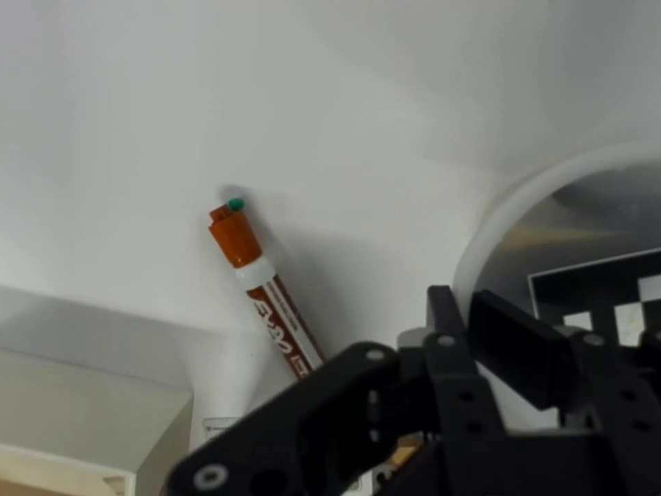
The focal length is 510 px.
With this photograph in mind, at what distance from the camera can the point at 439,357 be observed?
0.117 meters

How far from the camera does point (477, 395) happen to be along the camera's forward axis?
0.095 metres

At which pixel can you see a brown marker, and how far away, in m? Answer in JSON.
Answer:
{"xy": [283, 323], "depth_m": 0.249}

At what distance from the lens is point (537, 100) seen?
0.209m

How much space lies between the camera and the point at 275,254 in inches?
10.01

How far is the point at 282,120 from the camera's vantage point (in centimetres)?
23.0

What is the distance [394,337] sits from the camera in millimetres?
260

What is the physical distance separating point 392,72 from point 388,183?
0.159ft

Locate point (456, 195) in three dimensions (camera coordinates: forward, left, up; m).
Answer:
(0.229, -0.058, 0.024)

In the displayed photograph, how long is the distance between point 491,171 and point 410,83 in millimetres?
53

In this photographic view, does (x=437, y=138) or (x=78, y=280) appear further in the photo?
(x=78, y=280)

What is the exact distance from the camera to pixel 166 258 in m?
0.264

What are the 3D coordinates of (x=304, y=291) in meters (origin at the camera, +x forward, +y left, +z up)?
(0.259, 0.013, -0.022)

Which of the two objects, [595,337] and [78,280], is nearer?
[595,337]

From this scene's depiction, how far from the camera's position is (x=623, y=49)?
19.7 cm

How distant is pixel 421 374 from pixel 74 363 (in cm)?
24.4

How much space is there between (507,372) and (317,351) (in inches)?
5.34

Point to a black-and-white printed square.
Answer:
[593,285]

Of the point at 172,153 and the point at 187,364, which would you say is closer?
the point at 172,153
